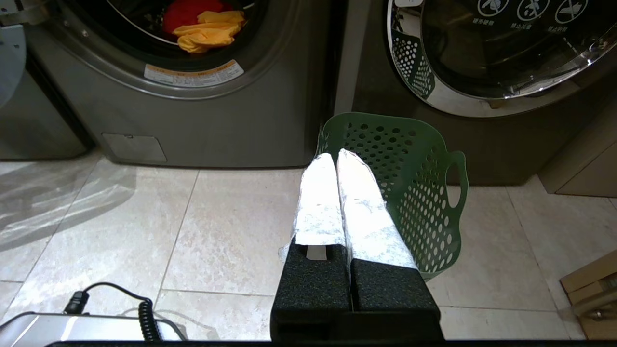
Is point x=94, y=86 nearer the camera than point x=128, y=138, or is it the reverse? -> point x=94, y=86
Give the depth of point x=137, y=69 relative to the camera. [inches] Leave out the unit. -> 30.3
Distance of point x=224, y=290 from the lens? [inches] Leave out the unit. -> 31.5
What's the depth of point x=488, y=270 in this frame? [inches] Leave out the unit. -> 34.0
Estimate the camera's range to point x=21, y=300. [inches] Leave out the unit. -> 30.1
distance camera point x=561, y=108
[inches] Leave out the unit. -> 29.9
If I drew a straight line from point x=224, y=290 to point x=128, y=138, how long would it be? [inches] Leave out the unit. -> 21.0
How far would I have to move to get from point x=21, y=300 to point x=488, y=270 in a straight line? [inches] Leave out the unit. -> 47.8
